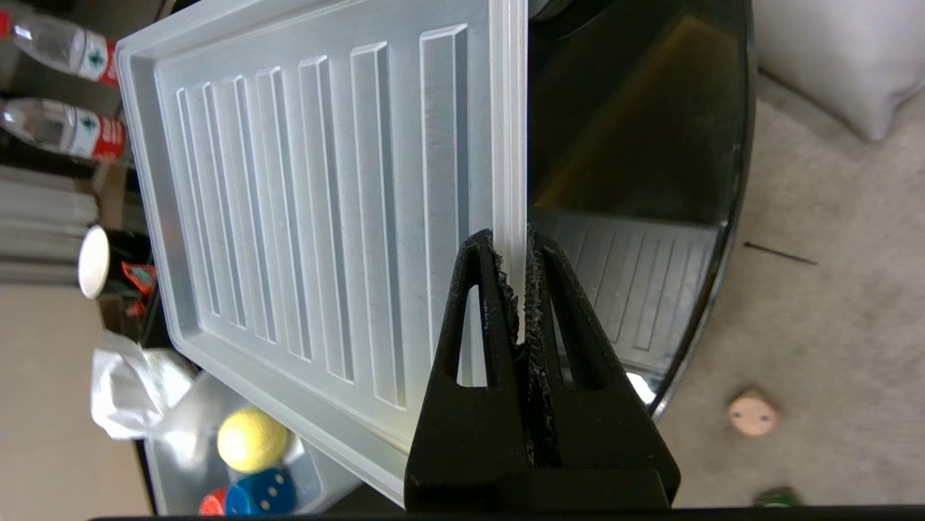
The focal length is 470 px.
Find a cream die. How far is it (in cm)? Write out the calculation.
Position in the image: (754, 412)
Endpoints: (737, 429), (769, 397)
Apparent size = √((769 − 737)² + (429 − 397)²) = 45 px
Actual size ≈ 5.6 cm
Distance from the camera = focal length × actual size / apparent size = 470 × 5.6 / 45 = 58.5 cm
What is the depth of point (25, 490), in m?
1.138
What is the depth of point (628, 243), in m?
0.315
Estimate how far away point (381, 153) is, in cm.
18.6
